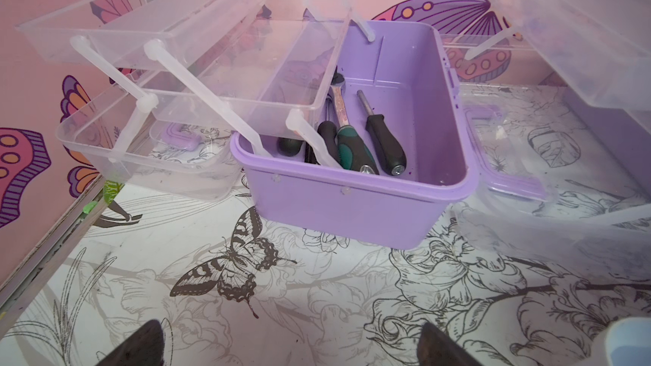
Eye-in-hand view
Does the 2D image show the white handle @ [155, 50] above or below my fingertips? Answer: In the 2D image, the white handle @ [155, 50] is above the fingertips.
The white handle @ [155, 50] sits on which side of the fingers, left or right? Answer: The answer is left.
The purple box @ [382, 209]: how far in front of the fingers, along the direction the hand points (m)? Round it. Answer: Estimated 0.08 metres.
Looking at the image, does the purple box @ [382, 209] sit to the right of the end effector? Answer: Yes
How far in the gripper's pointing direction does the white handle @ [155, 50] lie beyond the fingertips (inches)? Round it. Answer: Roughly 4 inches ahead of the tips.
